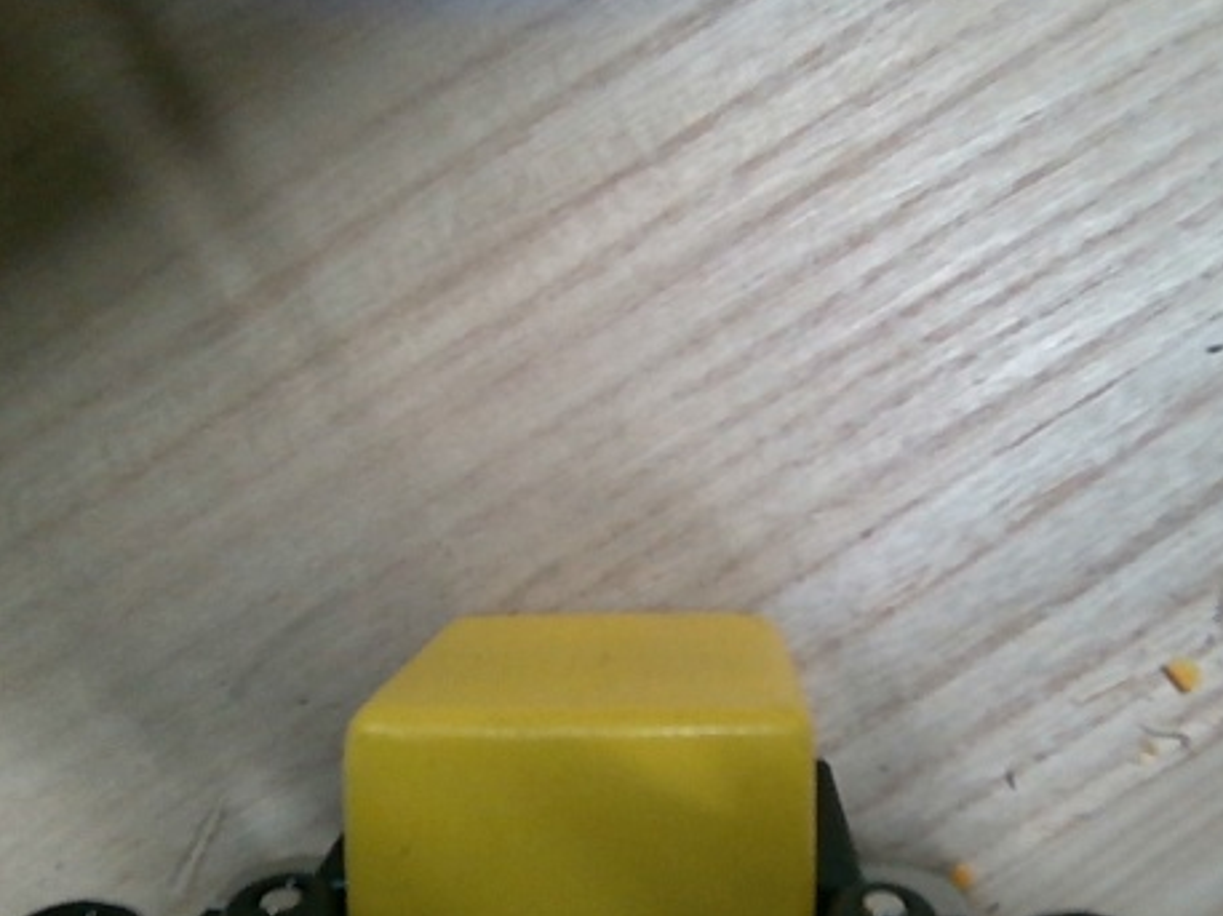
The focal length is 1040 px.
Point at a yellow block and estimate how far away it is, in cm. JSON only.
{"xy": [580, 794], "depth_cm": 10.7}
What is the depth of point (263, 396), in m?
0.154
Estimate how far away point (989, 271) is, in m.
0.151
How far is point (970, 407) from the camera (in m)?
0.153
